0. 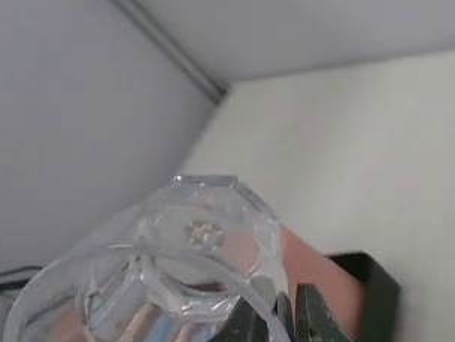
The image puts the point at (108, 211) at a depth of 0.923 meters.
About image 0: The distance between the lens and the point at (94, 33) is 0.910 meters.
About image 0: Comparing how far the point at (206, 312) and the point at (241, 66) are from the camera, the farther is the point at (241, 66).
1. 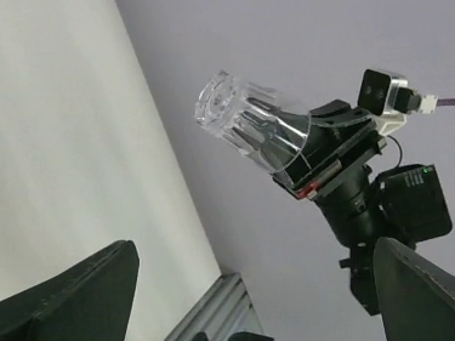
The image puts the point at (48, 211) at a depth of 0.576 meters.
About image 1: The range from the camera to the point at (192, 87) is 0.926 meters.
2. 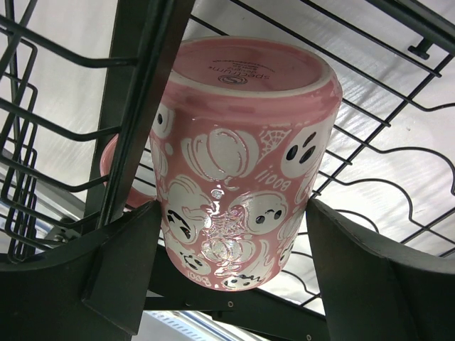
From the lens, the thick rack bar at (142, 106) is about 0.073 meters away.
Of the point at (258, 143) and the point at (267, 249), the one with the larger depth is the point at (267, 249).
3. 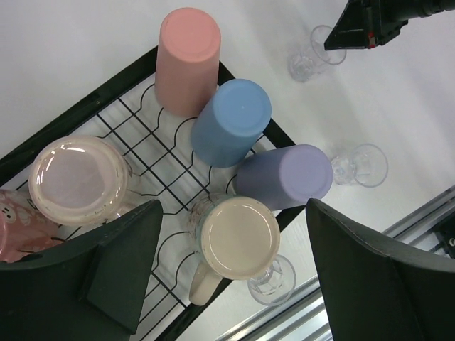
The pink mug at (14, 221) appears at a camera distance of 0.250 meters.
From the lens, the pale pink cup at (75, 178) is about 0.247 meters away.
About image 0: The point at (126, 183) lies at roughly 0.942 meters from the camera.
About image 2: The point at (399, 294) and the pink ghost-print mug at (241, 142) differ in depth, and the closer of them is the point at (399, 294).
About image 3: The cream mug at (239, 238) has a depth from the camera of 0.250 meters.
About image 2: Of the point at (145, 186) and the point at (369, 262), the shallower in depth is the point at (369, 262).
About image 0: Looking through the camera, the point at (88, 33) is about 0.906 meters away.
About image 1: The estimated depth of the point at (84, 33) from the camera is 0.755 meters.
